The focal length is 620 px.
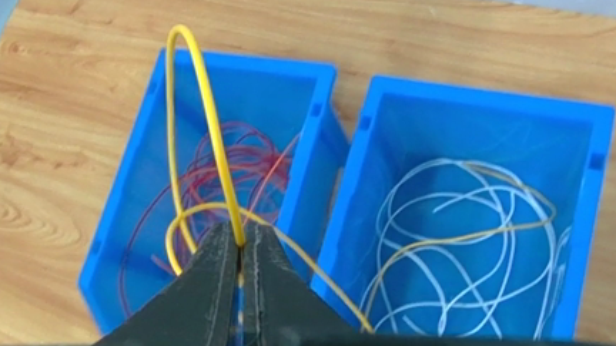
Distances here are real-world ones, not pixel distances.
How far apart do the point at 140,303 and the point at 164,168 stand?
0.383 ft

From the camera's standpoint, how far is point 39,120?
0.655 m

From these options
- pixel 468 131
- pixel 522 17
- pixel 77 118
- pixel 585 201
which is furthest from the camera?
pixel 77 118

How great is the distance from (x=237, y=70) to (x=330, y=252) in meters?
0.164

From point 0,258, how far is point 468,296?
45.9 cm

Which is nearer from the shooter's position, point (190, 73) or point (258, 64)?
point (258, 64)

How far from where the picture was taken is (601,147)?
0.383 m

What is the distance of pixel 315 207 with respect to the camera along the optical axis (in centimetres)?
46.8

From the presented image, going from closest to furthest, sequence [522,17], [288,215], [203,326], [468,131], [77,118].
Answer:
[203,326]
[288,215]
[468,131]
[522,17]
[77,118]

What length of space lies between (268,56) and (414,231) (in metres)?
0.224

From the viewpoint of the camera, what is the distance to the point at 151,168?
49.4 centimetres

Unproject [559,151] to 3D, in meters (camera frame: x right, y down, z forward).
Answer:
(0.170, -0.015, 0.441)

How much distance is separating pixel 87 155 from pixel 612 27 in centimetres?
49.5

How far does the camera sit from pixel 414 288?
0.491 metres

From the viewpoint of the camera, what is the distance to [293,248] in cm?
43.0

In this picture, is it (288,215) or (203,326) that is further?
(288,215)

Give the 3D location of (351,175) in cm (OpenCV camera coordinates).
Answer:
(2.8, 0.2, 41.9)

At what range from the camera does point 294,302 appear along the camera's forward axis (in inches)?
3.65

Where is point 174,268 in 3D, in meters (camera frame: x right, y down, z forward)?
(-0.120, 0.085, 0.542)

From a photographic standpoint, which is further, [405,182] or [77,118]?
[77,118]

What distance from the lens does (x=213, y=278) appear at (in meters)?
0.102

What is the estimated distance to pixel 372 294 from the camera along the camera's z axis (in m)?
0.493

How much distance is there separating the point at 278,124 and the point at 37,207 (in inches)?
10.92
